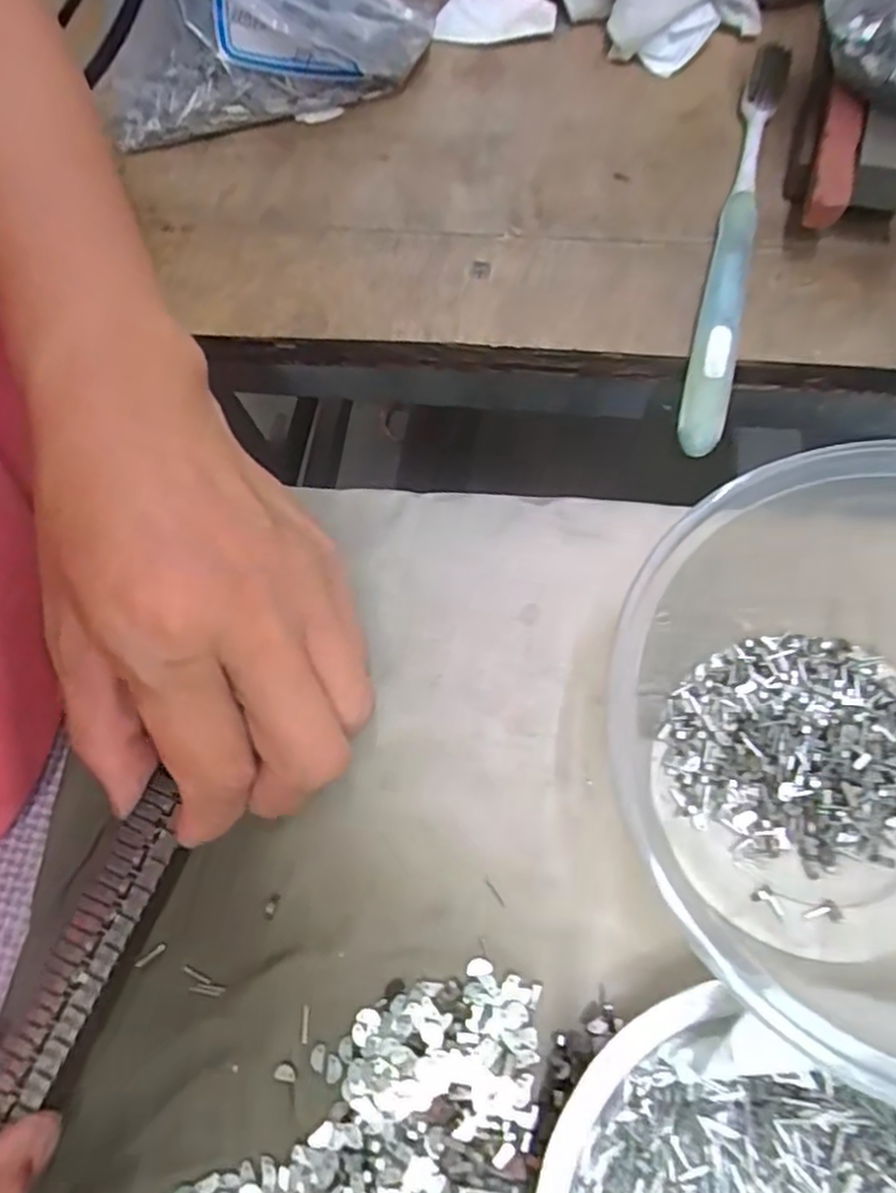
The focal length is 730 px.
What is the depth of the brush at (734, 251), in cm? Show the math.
Opposite edges: (770, 43), (693, 458)
Physical size across the line of sight ≈ 14.9 cm
Size in the image = √((770 − 693)² + (458 − 43)²) = 422 px
Depth = focal length × physical size ÷ size in the image = 730 × 14.9 ÷ 422 = 25.8 cm
